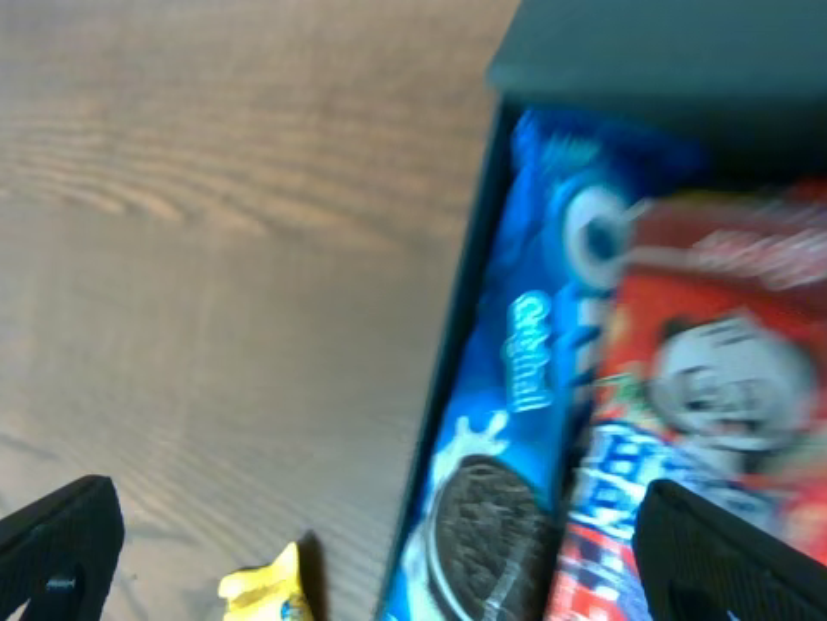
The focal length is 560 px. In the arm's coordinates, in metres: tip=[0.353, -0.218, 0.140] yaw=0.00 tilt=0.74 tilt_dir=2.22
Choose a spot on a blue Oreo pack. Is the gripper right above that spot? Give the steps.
Blue Oreo pack: at (596, 163)
Where the gripper would land: (479, 461)
Offset right in the image ≈ 0.031 m
Offset up in the image ≈ 0.082 m
Image right, in the arm's axes = (cos(yaw), sin(yaw)) = (cos(0.00), sin(0.00)) = (1.000, 0.000)
Image up, in the arm's axes = (-sin(yaw), cos(yaw)) = (0.000, 1.000)
Move = offset right · image right + offset up · image up = 0.031 · (1.000, 0.000) + 0.082 · (0.000, 1.000) = (0.031, 0.082) m
Goal = tip + move = (0.353, -0.218) + (0.031, 0.082) = (0.384, -0.136) m
Length of the move = √(0.031² + 0.082²) = 0.088 m
Lined up (within 0.02 m)? 0.088 ≥ 0.02, so no
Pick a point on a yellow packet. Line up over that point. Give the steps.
Yellow packet: at (262, 589)
Where the gripper would land: (479, 461)
Offset right in the image ≈ -0.139 m
Offset up in the image ≈ -0.084 m
Image right, in the arm's axes = (cos(yaw), sin(yaw)) = (cos(0.00), sin(0.00)) = (1.000, 0.000)
Image up, in the arm's axes = (-sin(yaw), cos(yaw)) = (0.000, 1.000)
Move = offset right · image right + offset up · image up = -0.139 · (1.000, 0.000) + (-0.084) · (0.000, 1.000) = (-0.139, -0.084) m
Goal = tip + move = (0.353, -0.218) + (-0.139, -0.084) = (0.214, -0.302) m
Length of the move = √((-0.139)² + (-0.084)²) = 0.162 m
Lined up before the move (within 0.02 m)? 0.162 ≥ 0.02, so no
